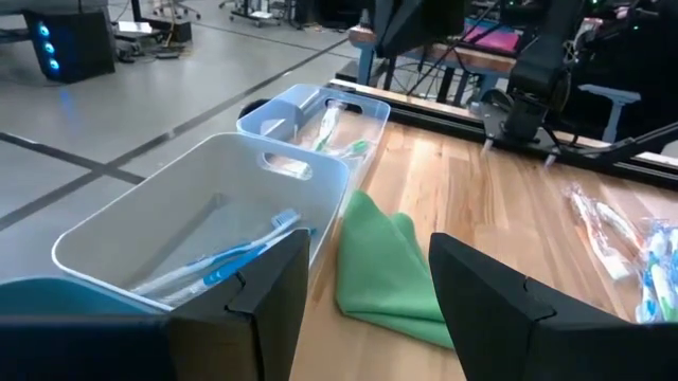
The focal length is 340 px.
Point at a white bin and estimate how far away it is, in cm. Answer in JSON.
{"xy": [203, 205], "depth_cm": 33.7}
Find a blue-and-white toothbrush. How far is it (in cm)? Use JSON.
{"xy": [286, 218], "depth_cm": 34.4}
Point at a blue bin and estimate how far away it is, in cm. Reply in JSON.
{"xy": [34, 295], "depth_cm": 17.4}
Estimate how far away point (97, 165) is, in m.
1.905
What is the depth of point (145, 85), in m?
3.001
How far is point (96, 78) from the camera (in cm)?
296.4
